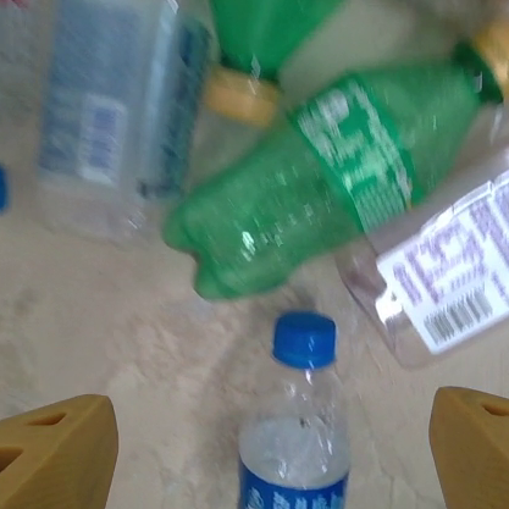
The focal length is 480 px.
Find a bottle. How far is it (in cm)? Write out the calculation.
Position in the image: (296, 458)
Opposite edges: (245, 421), (346, 424)
Span in the image = sqrt((346 - 245)^2 + (424 - 421)^2) = 101 px
Physical span ≈ 5.0 cm
Distance = focal length * physical span / span in the image = 480 * 5.0 / 101 = 23.8 cm
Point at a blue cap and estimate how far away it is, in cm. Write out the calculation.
Position in the image: (303, 346)
Opposite edges: (275, 341), (335, 341)
Span in the image = 335 - 275 = 60 px
Physical span ≈ 2.8 cm
Distance = focal length * physical span / span in the image = 480 * 2.8 / 60 = 22.4 cm
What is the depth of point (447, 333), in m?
0.207
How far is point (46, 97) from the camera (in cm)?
18.6
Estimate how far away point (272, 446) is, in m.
0.222
